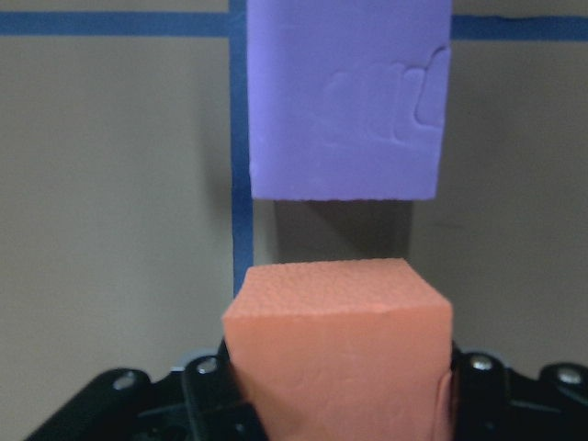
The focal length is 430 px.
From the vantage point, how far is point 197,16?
0.560 ft

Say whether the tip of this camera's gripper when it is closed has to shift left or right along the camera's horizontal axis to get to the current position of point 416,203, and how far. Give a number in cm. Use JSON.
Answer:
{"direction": "right", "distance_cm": 3.9}

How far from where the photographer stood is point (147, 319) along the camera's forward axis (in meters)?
0.207

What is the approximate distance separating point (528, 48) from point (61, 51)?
18.9cm

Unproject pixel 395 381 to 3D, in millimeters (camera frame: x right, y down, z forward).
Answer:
(25, 44, 115)

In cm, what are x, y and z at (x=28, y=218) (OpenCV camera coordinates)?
(-12.4, 0.0, 19.5)

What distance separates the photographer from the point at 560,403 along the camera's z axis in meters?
0.092

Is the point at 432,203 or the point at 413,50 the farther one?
the point at 432,203

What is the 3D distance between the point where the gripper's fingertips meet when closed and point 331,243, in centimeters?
4.4

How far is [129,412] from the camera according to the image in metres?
0.092

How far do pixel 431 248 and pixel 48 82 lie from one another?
179 mm

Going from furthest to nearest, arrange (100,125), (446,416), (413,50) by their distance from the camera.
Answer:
(100,125) > (413,50) > (446,416)

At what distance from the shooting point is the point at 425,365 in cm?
10.9

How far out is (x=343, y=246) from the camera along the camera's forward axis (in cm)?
19.4

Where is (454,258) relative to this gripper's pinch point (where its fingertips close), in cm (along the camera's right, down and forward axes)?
(5.8, -2.1, 3.5)

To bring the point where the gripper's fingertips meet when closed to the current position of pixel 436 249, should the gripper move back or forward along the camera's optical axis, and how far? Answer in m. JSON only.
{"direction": "forward", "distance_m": 0.034}

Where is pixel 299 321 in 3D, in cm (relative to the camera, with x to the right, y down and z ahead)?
(-0.1, 2.7, 11.3)

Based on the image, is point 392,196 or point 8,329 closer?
point 392,196

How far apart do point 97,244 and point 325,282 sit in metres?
0.119

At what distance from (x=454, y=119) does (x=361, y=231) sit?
61 millimetres

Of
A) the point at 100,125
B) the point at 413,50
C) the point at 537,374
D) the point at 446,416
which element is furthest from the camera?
the point at 537,374

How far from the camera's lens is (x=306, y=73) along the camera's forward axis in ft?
0.388

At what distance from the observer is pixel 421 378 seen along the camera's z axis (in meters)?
0.103

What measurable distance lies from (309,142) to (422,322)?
0.191 ft

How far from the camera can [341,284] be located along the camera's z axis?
0.435ft

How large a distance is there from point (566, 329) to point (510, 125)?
3.98 inches

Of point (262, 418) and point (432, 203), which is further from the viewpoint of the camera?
point (432, 203)
